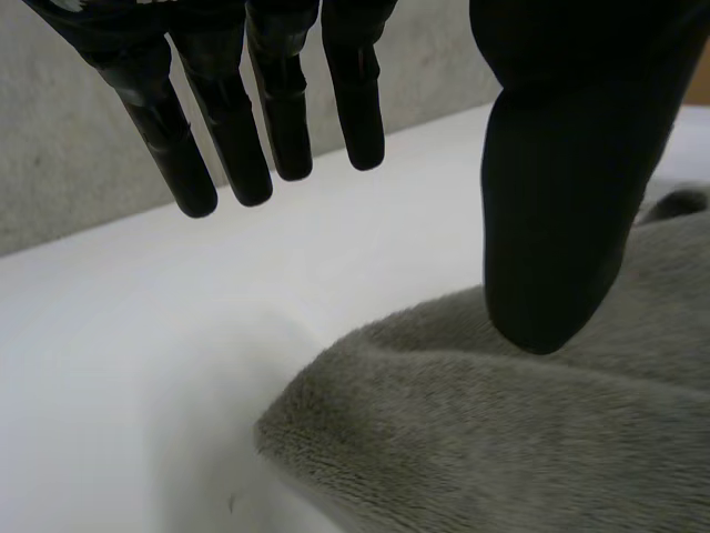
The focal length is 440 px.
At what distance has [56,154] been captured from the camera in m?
0.542

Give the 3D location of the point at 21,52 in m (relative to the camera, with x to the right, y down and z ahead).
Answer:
(-0.381, -0.248, 0.493)

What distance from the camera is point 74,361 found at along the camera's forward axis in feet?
1.087

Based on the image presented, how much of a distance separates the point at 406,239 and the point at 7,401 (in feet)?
1.163

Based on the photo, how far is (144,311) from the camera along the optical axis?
383mm

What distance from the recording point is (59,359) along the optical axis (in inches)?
13.19

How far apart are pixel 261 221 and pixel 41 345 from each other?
0.839 feet

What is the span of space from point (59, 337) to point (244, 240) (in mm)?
199

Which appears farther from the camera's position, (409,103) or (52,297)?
(409,103)

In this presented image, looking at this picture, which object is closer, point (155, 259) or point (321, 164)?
point (155, 259)

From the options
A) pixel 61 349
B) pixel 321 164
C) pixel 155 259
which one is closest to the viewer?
pixel 61 349

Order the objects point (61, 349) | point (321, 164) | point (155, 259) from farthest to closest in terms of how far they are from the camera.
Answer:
point (321, 164) → point (155, 259) → point (61, 349)

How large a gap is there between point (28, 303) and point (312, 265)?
0.927ft

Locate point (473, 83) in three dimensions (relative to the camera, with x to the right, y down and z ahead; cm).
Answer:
(22.9, -36.5, 84.8)

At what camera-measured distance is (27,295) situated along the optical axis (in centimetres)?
44.0

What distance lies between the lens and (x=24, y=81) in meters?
0.503

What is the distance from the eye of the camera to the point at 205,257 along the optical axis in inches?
18.34

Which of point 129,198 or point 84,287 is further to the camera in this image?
point 129,198

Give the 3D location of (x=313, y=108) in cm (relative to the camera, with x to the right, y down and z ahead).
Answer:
(-6.8, -26.0, 69.6)

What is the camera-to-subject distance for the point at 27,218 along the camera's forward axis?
1.803 feet

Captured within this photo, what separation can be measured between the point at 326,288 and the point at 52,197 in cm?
41.6

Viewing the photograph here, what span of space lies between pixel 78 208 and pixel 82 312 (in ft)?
0.815

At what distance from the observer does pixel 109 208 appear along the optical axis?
595 millimetres
